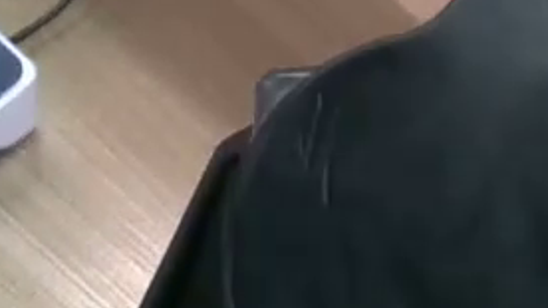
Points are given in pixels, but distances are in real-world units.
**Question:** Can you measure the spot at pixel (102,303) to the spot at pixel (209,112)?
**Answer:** ~0.135 meters

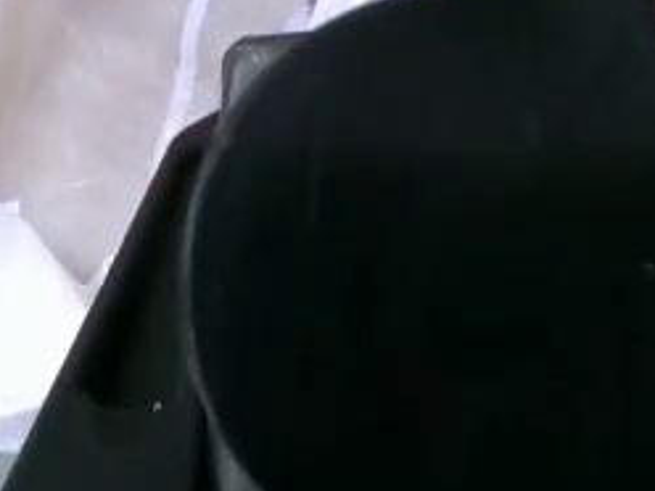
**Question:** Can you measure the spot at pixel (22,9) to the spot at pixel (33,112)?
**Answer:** ~0.043 meters

